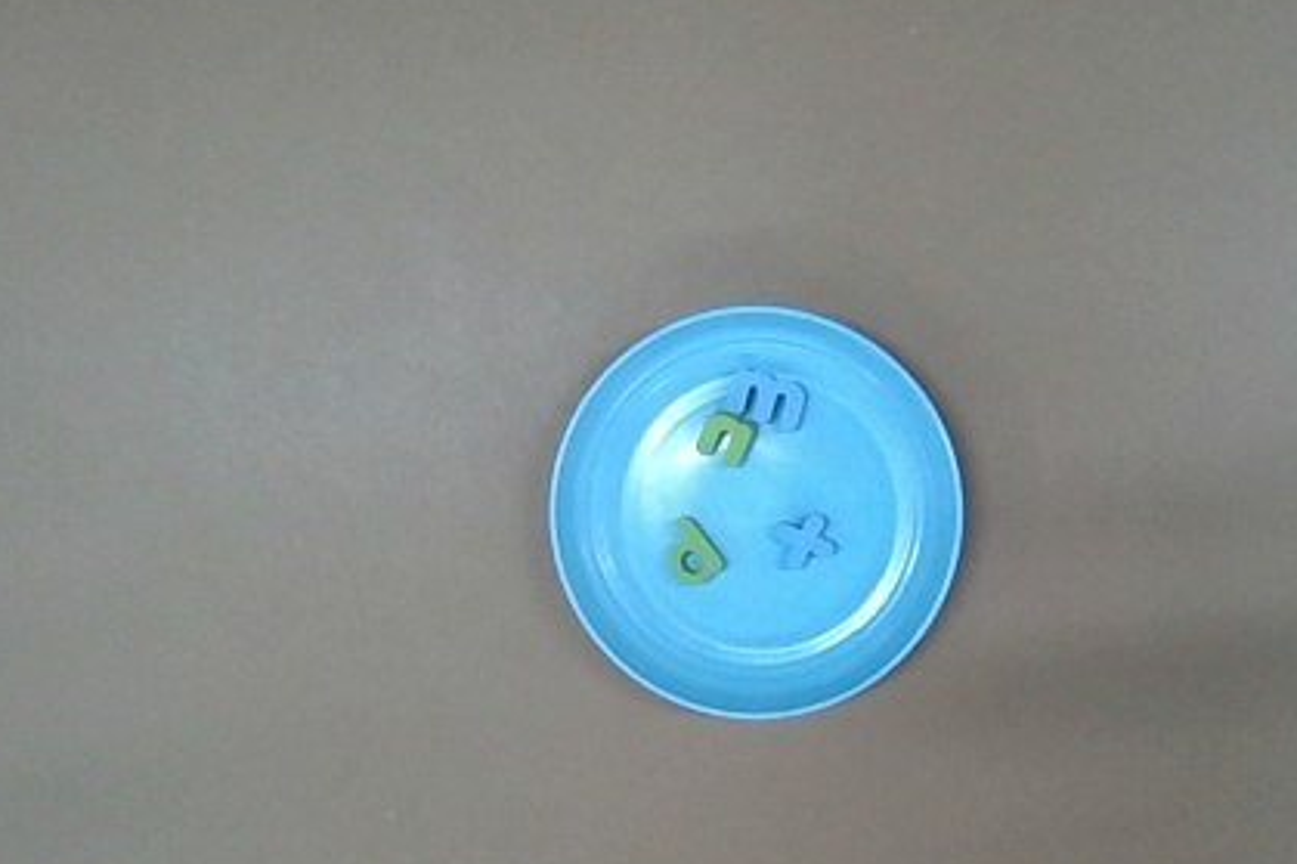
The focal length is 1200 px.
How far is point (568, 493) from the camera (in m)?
0.587
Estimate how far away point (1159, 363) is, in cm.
59.0
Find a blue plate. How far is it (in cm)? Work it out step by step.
Position in the image: (868, 636)
Edge pixels: (571, 605), (942, 419)
Span in the image = √((942 − 571)² + (605 − 419)²) = 415 px
True span ≈ 20.2 cm
Depth = focal length × true span ÷ span in the image = 1200 × 20.2 ÷ 415 = 58.4 cm
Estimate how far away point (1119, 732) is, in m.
0.613
